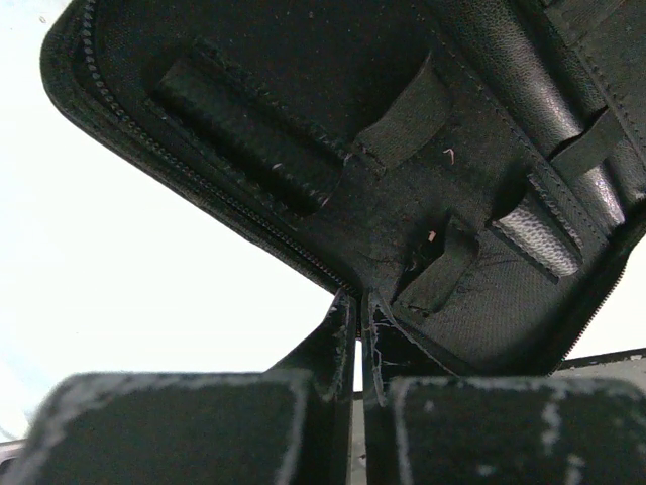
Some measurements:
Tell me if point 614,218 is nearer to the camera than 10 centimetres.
no
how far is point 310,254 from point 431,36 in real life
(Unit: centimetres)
8 centimetres
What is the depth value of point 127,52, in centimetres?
12 centimetres
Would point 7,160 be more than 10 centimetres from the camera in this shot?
yes
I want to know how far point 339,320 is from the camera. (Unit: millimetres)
109 millimetres
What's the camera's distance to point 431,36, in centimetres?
14 centimetres
